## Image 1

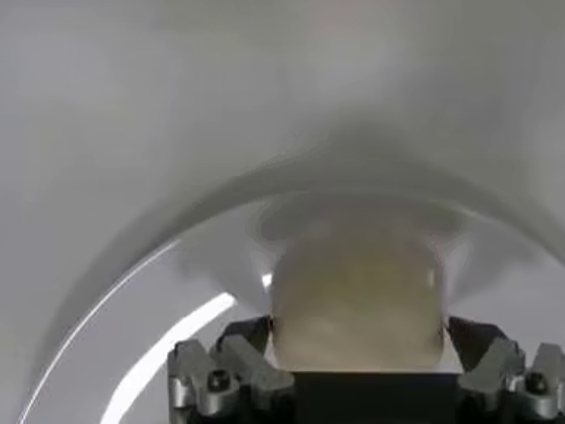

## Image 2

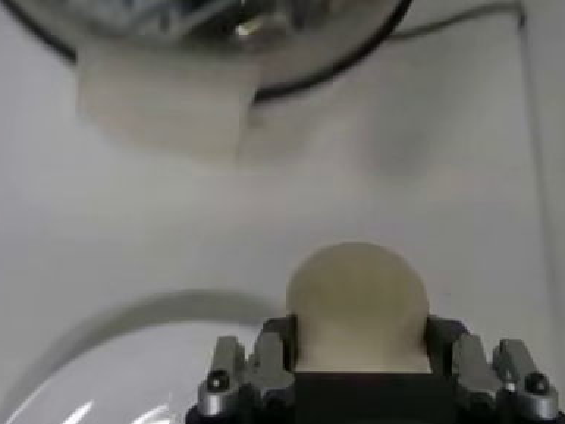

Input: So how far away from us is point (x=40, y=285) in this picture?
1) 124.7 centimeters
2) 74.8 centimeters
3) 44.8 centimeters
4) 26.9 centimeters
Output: 3
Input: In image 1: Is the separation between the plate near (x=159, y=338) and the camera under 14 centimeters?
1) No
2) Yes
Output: 1
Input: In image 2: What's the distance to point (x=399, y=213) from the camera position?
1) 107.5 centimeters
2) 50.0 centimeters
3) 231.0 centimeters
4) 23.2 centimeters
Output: 2
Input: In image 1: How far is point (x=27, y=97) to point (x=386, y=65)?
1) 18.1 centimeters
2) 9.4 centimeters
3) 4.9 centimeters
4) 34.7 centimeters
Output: 1
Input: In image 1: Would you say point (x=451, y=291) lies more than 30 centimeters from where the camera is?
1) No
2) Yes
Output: 1
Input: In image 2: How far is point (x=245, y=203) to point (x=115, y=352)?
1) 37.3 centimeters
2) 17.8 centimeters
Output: 2
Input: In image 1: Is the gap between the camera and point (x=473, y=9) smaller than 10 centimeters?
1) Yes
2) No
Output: 2
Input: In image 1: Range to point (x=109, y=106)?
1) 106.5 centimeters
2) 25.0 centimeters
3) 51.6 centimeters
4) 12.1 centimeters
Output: 2
